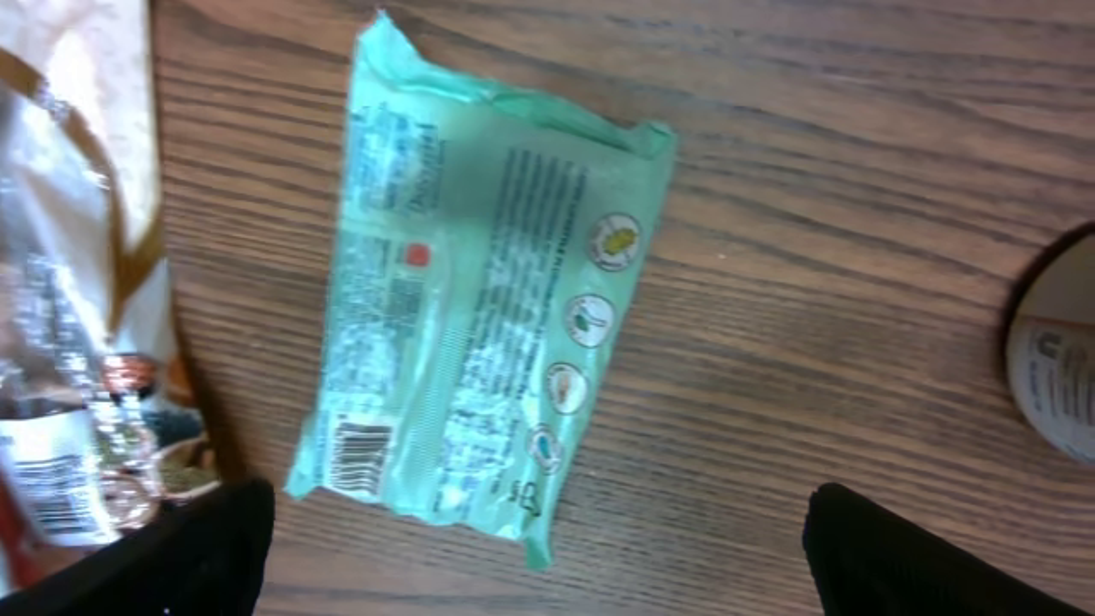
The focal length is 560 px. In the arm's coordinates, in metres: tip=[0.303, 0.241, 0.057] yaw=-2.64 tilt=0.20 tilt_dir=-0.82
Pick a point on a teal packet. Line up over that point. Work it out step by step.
Teal packet: at (471, 308)
Where the gripper would land: (553, 387)
Offset right in the picture ≈ -0.022 m
Offset up in the picture ≈ 0.021 m
Picture right, in the arm's axes = (cos(yaw), sin(yaw)) = (cos(-2.64), sin(-2.64)) = (-0.877, -0.481)
Picture up, in the arm's axes = (-sin(yaw), cos(yaw)) = (0.481, -0.877)
Move = offset right × picture right + offset up × picture up = -0.022 × (-0.877, -0.481) + 0.021 × (0.481, -0.877) = (0.029, -0.008) m
New position = tip + move = (0.303, 0.241) + (0.029, -0.008) = (0.332, 0.233) m
Distance to move = √(0.029² + (-0.008)²) = 0.030 m
Lined up already (within 0.02 m)? 0.030 ≥ 0.02, so no
